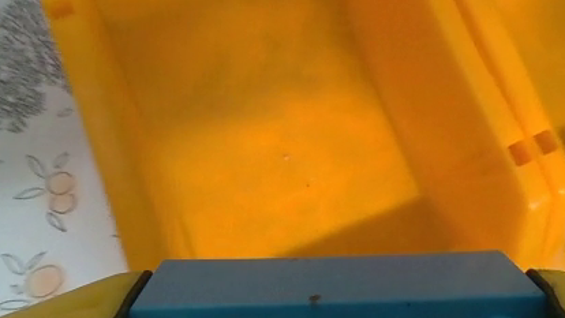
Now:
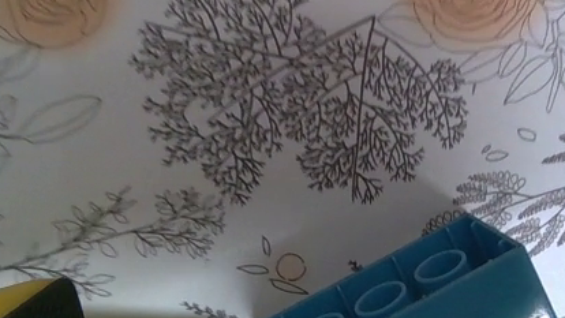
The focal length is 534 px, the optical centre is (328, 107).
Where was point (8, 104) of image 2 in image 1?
out of view
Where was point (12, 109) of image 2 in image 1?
out of view
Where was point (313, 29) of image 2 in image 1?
out of view
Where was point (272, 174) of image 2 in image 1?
out of view
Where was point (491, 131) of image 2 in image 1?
out of view
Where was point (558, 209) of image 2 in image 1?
out of view
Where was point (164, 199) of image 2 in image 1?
out of view
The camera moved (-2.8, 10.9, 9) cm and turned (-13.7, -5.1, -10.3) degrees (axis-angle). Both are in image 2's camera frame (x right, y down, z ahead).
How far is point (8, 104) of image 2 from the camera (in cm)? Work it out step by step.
In image 1: out of view, so can't triangulate
Depth: about 12.8 cm
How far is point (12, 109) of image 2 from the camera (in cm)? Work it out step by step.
In image 1: out of view, so can't triangulate
Depth: about 12.8 cm
